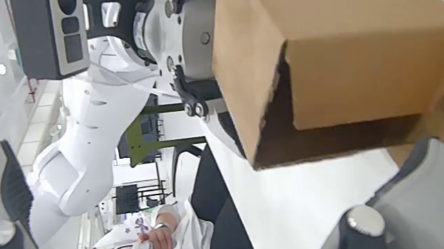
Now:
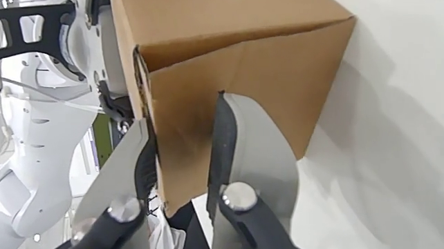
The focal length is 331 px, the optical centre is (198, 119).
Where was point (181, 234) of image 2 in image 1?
[209, 225]
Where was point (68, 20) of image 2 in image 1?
[145, 8]
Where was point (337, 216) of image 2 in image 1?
hidden
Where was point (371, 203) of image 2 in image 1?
out of view
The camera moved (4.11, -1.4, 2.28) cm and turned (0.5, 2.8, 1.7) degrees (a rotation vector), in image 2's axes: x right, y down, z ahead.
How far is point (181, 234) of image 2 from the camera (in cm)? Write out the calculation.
Match in image 1: (209, 225)
Lens distortion: small
Corrected for the turn = (209, 225) rotated by (-0.5, -2.8, -1.7) degrees = (196, 228)
Shift in x = 196 − 181 = 15 px
Pixels from centre = 196 − 198 = -2 px
Depth = (focal length × move right − pixels from centre × move ahead) ÷ shift = (331 × 4.11 − (-2) × 2.28) ÷ 15 = (1360.41 − (-4.56)) ÷ 15 = 1364.97 ÷ 15 = 91.0 cm
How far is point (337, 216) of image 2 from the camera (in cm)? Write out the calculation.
Match in image 1: hidden, so can't triangulate
Estimated depth ≈ 14.8 cm
